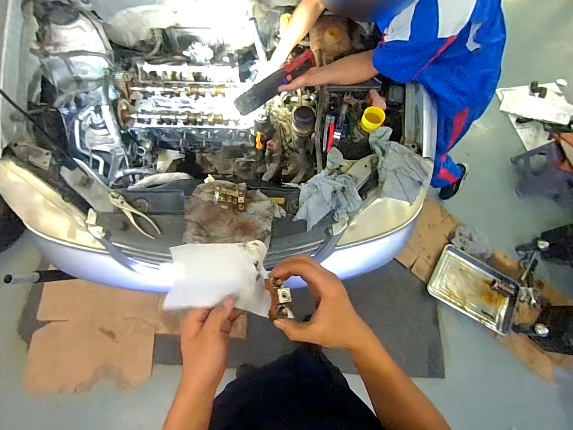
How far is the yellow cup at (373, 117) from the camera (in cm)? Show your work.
Edges: (370, 106), (370, 132)
Physical size across the view ≈ 9.0 cm
Size in pixels = 132 - 106 = 26 px
Focal length ≈ 270 px
Depth = focal length · physical size / size in pixels = 270 · 9.0 / 26 = 93.5 cm
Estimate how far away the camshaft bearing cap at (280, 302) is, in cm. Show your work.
Edges: (277, 278), (282, 318)
Physical size across the view ≈ 5.5 cm
Size in pixels = √((282 - 277)² + (318 - 278)²) = 40 px
Depth = focal length · physical size / size in pixels = 270 · 5.5 / 40 = 37.1 cm
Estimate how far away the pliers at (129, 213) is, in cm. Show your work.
Edges: (108, 192), (159, 234)
Physical size across the view ≈ 20.9 cm
Size in pixels = √((159 - 108)² + (234 - 192)²) = 66 px
Depth = focal length · physical size / size in pixels = 270 · 20.9 / 66 = 85.5 cm
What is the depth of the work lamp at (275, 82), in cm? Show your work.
Edges: (236, 109), (314, 56)
Physical size across the view ≈ 29.8 cm
Size in pixels = √((314 - 236)² + (109 - 56)²) = 94 px
Depth = focal length · physical size / size in pixels = 270 · 29.8 / 94 = 85.6 cm
